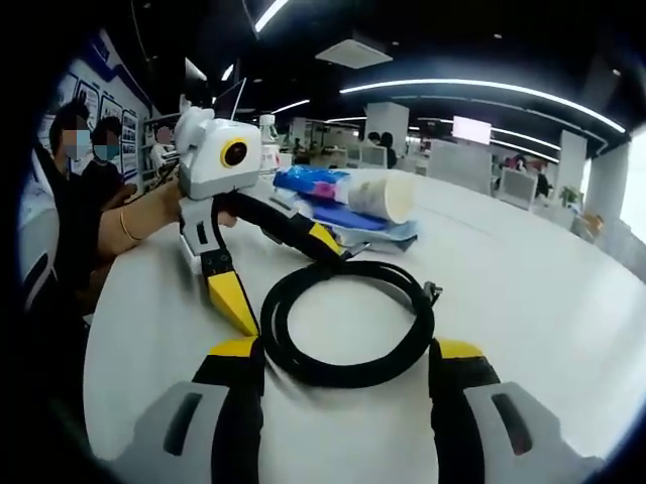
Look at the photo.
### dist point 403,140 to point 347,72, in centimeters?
227.0

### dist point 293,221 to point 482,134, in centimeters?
367.5

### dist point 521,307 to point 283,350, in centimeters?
23.0

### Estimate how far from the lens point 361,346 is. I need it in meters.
0.131

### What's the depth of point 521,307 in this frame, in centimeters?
16.0

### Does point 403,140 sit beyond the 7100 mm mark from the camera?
No

